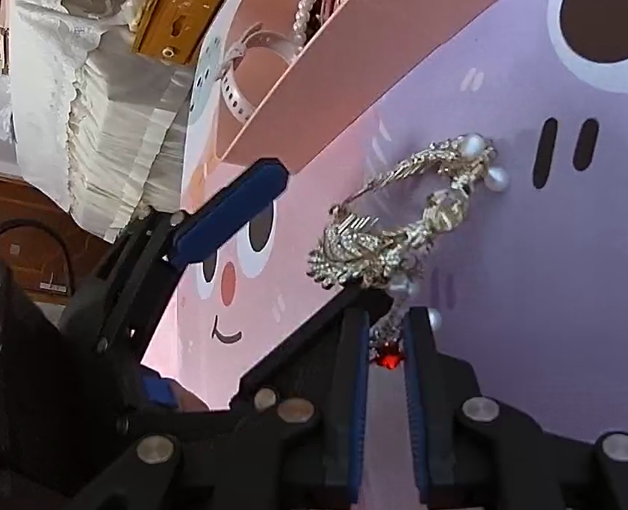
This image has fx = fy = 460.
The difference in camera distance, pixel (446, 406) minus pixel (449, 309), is -0.07m.
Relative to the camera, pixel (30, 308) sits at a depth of 0.16m.
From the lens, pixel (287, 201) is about 0.27m away.
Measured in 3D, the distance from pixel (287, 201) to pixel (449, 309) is 0.15m.
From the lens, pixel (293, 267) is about 0.26m away.
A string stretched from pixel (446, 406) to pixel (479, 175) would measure 0.09m.
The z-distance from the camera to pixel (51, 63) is 1.28m.
